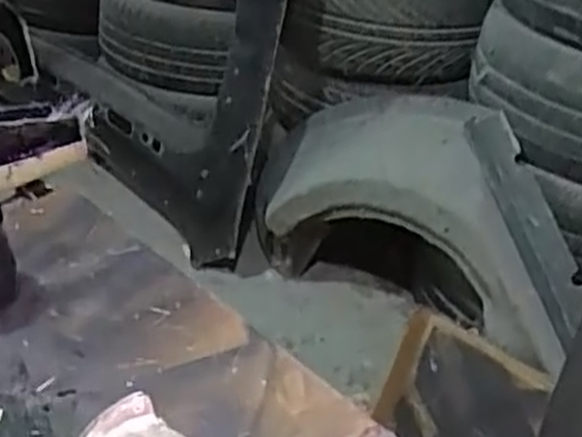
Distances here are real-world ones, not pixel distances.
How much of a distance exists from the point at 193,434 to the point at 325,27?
1294 mm

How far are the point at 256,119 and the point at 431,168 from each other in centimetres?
41.8

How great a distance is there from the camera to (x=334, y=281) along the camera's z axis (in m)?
2.076

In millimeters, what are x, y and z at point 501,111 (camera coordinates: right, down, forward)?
(425, -218, 1669)

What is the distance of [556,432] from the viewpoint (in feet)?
3.918

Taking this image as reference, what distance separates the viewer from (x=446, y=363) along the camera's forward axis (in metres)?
1.557

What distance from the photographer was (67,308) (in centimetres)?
90.7

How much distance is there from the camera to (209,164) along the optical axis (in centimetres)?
204.8

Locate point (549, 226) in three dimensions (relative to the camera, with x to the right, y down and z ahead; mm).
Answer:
(488, 15, 1578)

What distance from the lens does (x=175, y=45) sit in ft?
7.249

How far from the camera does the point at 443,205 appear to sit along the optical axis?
166.6 cm

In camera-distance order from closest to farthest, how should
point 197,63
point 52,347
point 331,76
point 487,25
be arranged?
point 52,347
point 487,25
point 331,76
point 197,63

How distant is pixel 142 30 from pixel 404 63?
75.6cm

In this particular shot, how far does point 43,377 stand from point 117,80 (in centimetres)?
152.4

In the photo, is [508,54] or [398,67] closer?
[508,54]

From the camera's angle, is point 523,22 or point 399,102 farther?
point 399,102

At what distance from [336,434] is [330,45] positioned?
1267mm

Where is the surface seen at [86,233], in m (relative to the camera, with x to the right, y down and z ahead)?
(-0.267, 0.019, 1.022)

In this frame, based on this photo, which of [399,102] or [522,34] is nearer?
[522,34]

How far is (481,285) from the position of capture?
1578 mm

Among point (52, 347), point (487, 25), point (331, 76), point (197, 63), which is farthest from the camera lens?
point (197, 63)

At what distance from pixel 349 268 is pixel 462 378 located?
68.1 cm

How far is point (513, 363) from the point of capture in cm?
152.8
